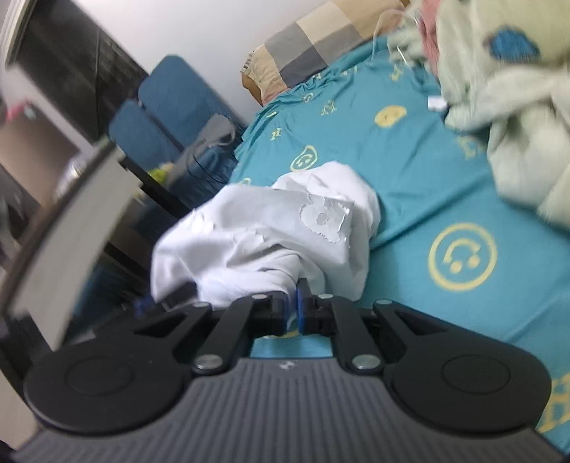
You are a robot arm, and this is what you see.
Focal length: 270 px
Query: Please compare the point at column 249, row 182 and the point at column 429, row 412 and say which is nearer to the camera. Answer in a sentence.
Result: The point at column 249, row 182 and the point at column 429, row 412 differ in depth, and the closer of them is the point at column 429, row 412.
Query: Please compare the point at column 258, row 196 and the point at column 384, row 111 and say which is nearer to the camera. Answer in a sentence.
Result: The point at column 258, row 196 and the point at column 384, row 111 differ in depth, and the closer of them is the point at column 258, row 196.
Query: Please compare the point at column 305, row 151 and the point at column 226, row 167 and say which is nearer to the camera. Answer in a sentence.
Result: The point at column 305, row 151 and the point at column 226, row 167 differ in depth, and the closer of them is the point at column 305, row 151.
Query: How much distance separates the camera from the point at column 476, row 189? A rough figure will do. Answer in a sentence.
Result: The camera is separated from the point at column 476, row 189 by 258 millimeters.
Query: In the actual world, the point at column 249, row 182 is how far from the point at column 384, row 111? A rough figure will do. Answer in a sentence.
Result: distance from the point at column 249, row 182 to the point at column 384, row 111 is roughly 363 millimeters
